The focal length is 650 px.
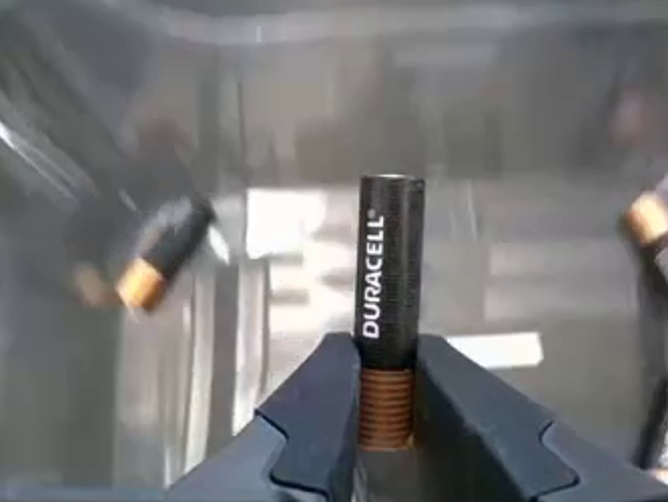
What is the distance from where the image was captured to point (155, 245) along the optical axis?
21.9 centimetres

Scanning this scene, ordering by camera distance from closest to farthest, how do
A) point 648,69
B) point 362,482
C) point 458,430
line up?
point 458,430 < point 362,482 < point 648,69

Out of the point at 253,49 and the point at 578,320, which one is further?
the point at 253,49

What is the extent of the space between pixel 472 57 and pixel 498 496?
19.7 cm

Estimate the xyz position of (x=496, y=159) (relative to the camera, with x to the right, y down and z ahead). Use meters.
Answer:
(0.056, -0.031, 0.224)

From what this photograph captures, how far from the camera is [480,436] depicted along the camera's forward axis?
7.1cm

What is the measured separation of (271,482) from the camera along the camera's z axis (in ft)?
0.197

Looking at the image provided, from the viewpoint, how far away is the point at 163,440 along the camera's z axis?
0.663ft

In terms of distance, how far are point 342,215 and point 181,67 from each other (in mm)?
83

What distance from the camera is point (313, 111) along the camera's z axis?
0.232 metres

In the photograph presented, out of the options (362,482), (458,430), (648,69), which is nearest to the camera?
(458,430)

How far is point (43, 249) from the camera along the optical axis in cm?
22.1

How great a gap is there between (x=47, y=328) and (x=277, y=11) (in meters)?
0.141

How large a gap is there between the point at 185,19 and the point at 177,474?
164mm

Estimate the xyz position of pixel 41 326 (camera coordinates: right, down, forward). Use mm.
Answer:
(-98, 25, 214)

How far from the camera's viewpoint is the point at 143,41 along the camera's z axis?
24.3cm

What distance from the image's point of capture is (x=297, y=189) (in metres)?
0.224

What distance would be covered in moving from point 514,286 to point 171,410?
0.117 m

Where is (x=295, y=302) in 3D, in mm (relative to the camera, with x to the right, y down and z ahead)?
(-13, 17, 213)

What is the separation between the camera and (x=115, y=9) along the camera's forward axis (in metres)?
0.248

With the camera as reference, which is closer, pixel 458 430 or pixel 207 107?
pixel 458 430

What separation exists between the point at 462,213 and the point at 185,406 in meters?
0.110
